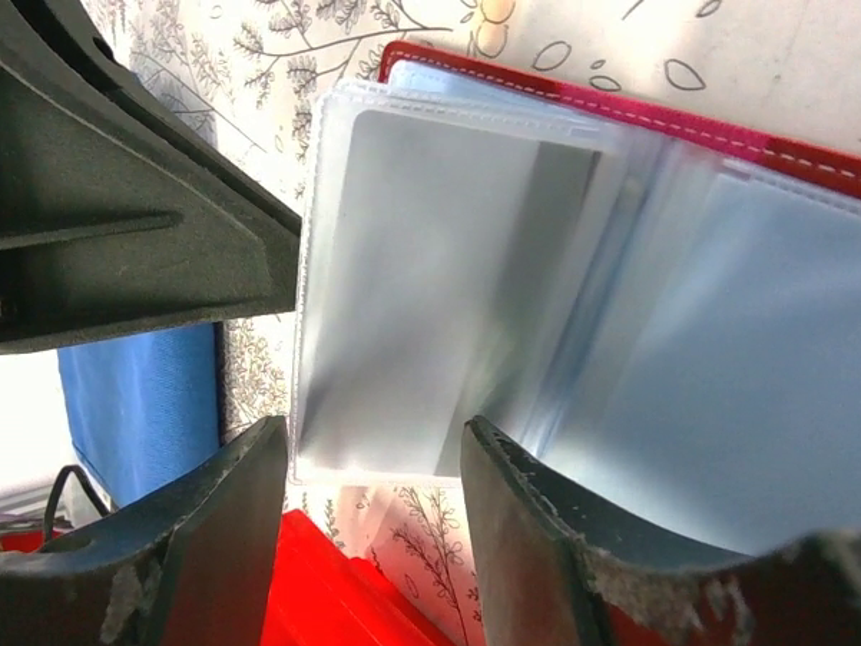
gripper to the blue cloth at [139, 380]: go left or go right? Left
how far do I still have to push forward to be even with the blue cloth 10.6 cm
